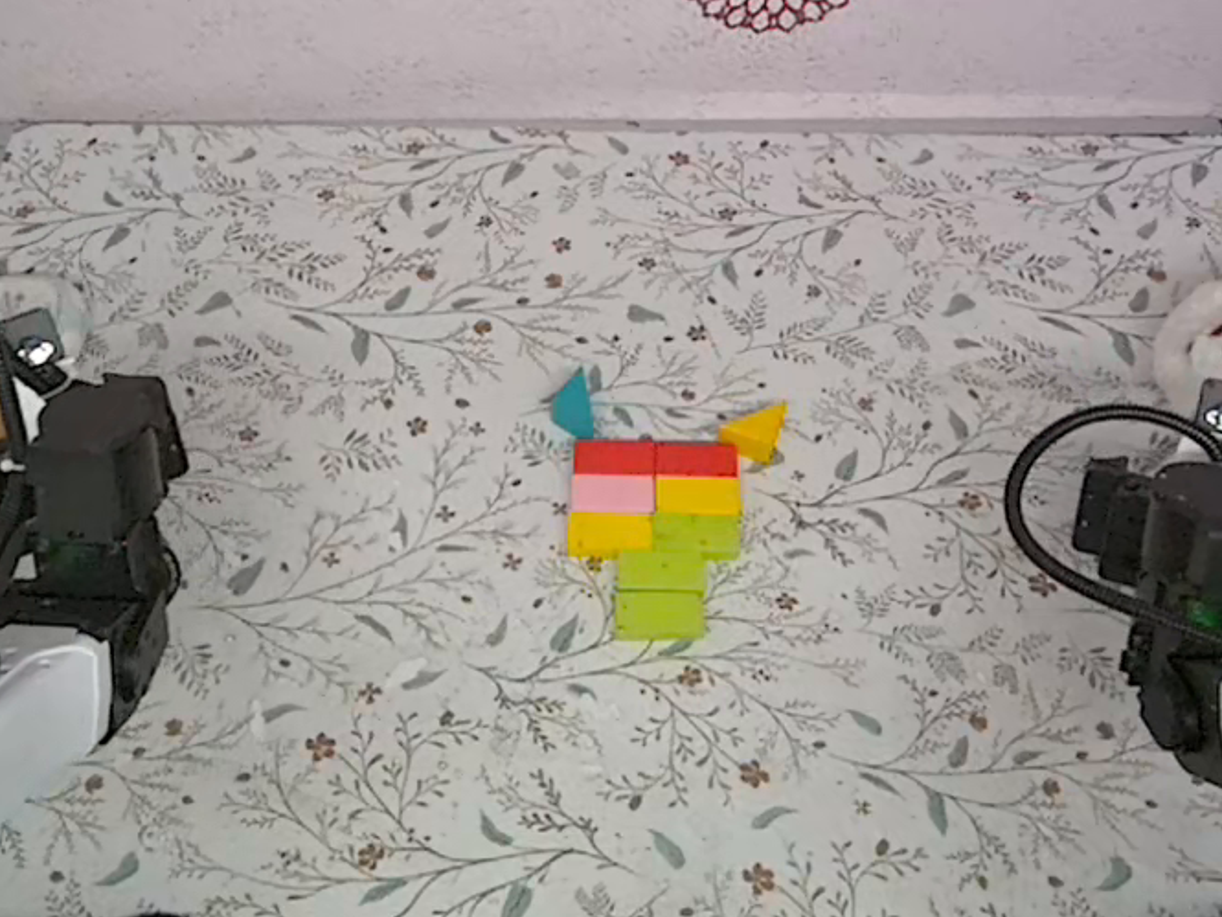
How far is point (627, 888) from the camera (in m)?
0.831
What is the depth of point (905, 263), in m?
1.144
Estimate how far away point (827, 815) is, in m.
0.859
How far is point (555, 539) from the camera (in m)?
0.977
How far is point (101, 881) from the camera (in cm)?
83.5
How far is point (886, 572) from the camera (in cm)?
96.1
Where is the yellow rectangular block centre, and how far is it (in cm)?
(710, 489), 99.5 cm
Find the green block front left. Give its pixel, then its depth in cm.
(645, 611), 95.0 cm
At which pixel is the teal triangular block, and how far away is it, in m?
(572, 405), 1.038 m
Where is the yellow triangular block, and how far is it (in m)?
(758, 434), 1.021 m
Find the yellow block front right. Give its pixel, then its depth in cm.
(590, 533), 99.0 cm
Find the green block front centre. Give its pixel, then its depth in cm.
(645, 566), 95.2 cm
